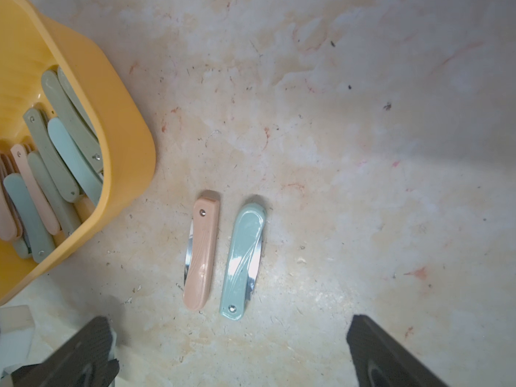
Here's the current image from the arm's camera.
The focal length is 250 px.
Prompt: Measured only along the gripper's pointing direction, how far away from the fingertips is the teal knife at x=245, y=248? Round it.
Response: 9 cm

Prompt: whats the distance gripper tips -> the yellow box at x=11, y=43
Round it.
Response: 24 cm

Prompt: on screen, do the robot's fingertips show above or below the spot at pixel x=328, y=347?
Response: above

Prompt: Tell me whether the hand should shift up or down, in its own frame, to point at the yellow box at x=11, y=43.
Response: up

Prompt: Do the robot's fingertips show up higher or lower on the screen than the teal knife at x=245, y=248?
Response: lower

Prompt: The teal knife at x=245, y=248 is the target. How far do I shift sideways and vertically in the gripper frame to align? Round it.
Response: 1 cm right / 4 cm down

